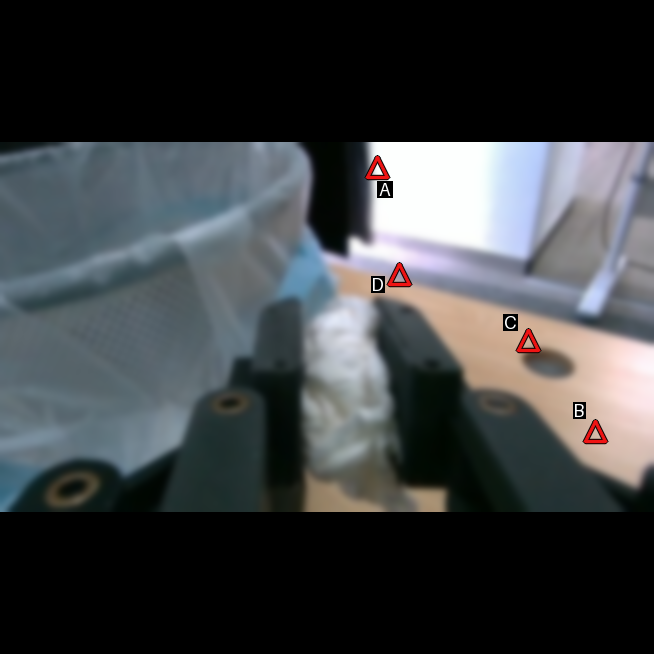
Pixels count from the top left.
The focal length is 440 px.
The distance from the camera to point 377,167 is one hundred eighty-eight centimetres.
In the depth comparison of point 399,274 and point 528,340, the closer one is point 528,340.
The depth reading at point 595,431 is forty centimetres.
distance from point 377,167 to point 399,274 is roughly forty-eight centimetres
